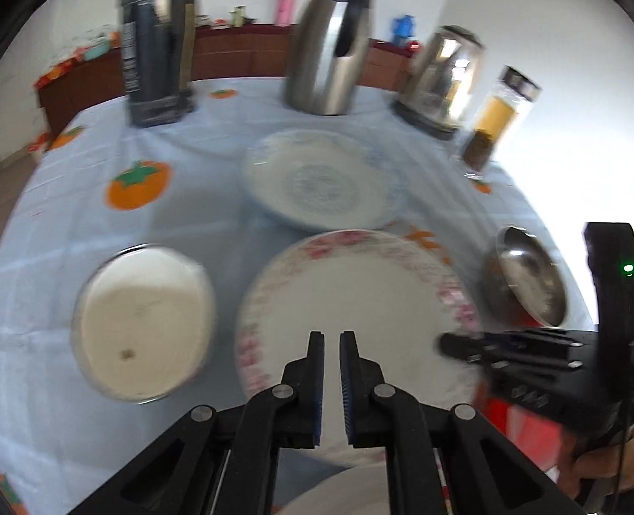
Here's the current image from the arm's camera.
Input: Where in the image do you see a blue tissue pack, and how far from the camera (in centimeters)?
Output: no blue tissue pack visible
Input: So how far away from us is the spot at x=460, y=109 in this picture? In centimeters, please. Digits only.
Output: 41.3
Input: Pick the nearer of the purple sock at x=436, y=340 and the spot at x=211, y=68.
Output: no purple sock visible
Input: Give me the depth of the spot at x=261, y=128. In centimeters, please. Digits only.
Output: 34.5
